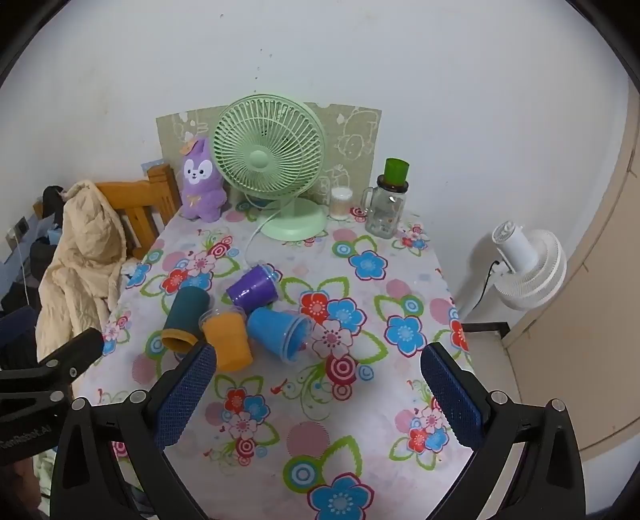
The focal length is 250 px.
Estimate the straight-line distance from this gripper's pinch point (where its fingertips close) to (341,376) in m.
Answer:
0.252

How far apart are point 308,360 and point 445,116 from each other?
643 mm

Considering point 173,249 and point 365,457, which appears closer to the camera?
point 365,457

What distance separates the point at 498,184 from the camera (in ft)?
1.917

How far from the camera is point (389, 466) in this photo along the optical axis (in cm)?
25.0

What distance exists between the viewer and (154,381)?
1.014 feet

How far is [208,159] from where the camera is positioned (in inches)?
20.61

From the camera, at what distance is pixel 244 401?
0.312m

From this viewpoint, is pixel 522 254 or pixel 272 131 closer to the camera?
pixel 272 131

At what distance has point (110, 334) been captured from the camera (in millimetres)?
350

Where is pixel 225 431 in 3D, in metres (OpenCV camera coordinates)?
(-0.130, 0.222, 0.276)

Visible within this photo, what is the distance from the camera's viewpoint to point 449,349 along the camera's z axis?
380 millimetres

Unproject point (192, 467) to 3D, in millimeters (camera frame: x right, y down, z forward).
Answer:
(-174, 269, 228)

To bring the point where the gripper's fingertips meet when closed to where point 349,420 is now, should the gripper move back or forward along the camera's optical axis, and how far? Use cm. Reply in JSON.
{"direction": "forward", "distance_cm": 17.2}

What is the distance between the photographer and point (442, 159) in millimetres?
559

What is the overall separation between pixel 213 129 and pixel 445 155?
0.572 metres

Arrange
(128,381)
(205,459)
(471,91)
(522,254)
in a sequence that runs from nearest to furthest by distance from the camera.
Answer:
1. (205,459)
2. (128,381)
3. (471,91)
4. (522,254)

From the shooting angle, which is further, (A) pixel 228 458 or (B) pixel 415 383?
(B) pixel 415 383

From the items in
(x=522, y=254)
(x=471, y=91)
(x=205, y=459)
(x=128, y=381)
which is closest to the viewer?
(x=205, y=459)

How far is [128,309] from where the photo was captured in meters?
0.396

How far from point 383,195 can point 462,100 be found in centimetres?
35.7

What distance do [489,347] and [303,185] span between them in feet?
4.546

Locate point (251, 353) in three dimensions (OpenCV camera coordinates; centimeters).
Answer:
(-10.5, 12.6, 36.8)

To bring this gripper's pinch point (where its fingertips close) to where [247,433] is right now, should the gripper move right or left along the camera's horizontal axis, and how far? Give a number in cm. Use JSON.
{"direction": "left", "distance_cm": 9.9}

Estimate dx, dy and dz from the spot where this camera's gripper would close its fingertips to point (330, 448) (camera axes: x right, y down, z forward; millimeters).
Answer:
(15, 199, 143)

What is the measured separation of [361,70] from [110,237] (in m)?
0.882

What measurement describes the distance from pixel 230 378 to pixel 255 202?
1.650ft
